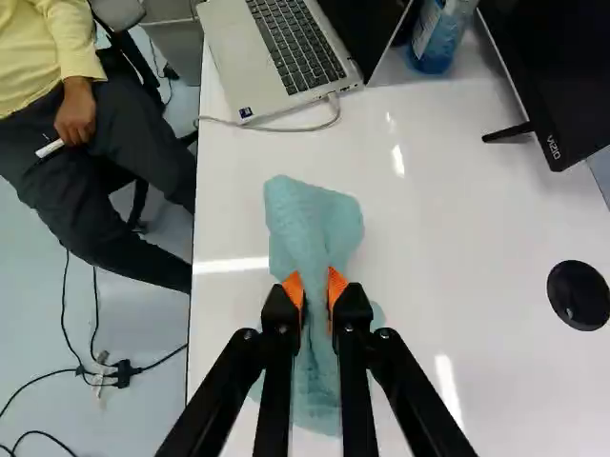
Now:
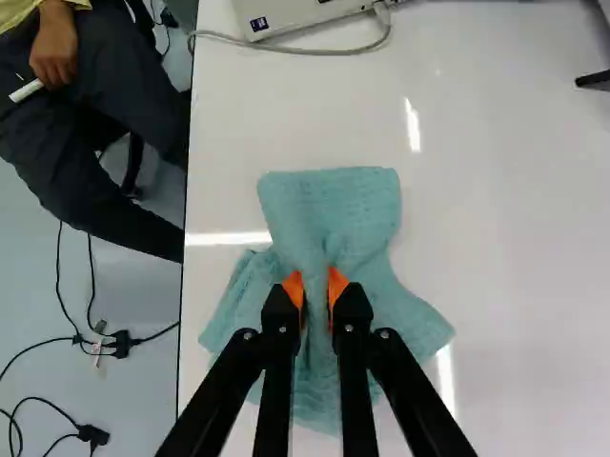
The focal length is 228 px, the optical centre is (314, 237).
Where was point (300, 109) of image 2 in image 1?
[276, 172]
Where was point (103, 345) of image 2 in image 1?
[105, 375]
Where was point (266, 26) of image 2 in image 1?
[251, 113]
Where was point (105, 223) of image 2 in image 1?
[115, 258]
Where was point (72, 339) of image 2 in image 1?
[75, 370]
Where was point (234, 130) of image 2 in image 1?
[228, 190]
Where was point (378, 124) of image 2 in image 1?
[333, 180]
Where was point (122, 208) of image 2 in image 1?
[132, 243]
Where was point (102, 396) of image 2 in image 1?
[103, 428]
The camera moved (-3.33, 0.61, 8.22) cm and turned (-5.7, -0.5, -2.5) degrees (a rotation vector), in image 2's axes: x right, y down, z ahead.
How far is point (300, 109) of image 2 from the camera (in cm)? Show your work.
Match in image 1: (276, 172)
Lens distortion: small
Corrected for the turn = (276, 172) rotated by (5.7, 0.5, 2.5) degrees = (280, 145)
Parallax in y = 145 - 109 = 36 px
Pixels from centre = 145 - 237 = -92 px
Depth = (focal length * move down - pixels from centre * move ahead) / parallax = (228 * 0.61 - (-92) * 8.22) / 36 = (139.08 - (-756.24)) / 36 = 895.32 / 36 = 24.9 cm
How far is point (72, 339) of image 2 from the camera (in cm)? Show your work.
Match in image 1: (75, 370)
Lens distortion: too large to triangulate
Estimated depth ~ 96.5 cm
